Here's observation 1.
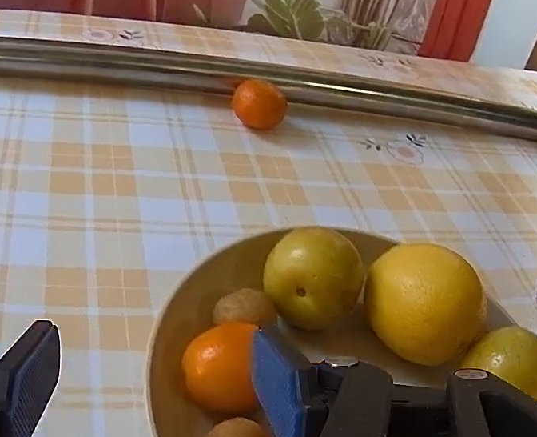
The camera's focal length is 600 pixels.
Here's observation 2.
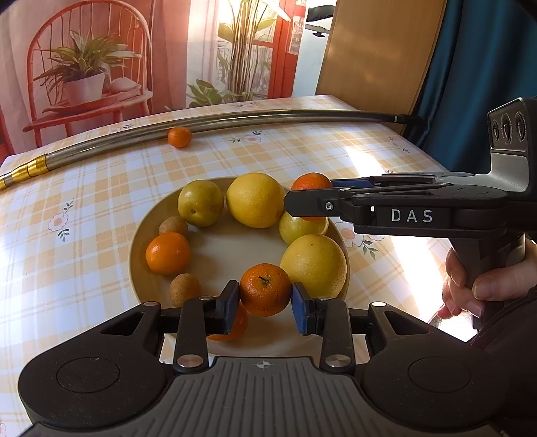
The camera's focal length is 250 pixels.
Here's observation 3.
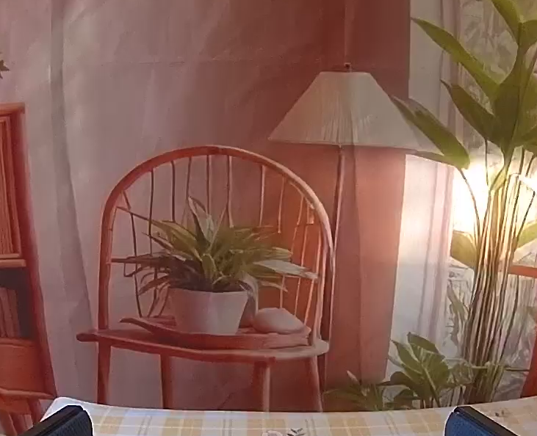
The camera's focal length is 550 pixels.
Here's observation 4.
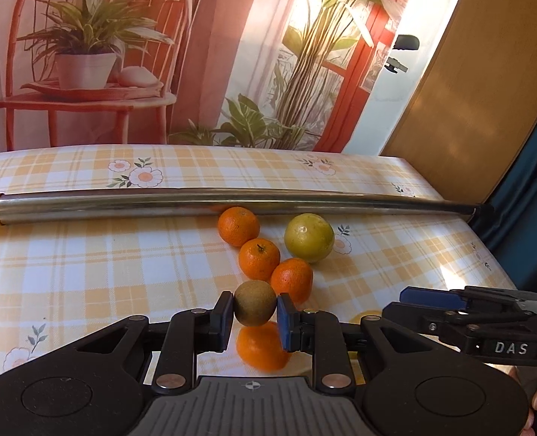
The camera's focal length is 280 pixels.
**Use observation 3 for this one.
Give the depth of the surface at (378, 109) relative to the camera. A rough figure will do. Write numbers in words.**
eight hundred seventy-one millimetres

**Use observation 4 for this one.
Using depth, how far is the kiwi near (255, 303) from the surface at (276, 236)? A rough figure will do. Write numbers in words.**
one hundred fifty-three millimetres

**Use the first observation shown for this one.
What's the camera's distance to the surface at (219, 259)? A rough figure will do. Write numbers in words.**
two hundred sixty-eight millimetres

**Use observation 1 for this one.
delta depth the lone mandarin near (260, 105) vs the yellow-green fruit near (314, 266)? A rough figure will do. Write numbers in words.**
one hundred forty millimetres

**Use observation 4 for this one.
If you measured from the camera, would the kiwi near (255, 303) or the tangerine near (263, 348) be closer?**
the kiwi

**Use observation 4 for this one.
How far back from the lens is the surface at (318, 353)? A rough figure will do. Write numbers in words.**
seventy-three millimetres

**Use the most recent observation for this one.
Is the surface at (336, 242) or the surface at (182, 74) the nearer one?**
the surface at (336, 242)

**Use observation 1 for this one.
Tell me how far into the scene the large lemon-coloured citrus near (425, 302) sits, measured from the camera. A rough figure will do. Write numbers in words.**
two hundred fifty-two millimetres

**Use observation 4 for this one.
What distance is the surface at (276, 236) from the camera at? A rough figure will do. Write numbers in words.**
two hundred eighty-three millimetres

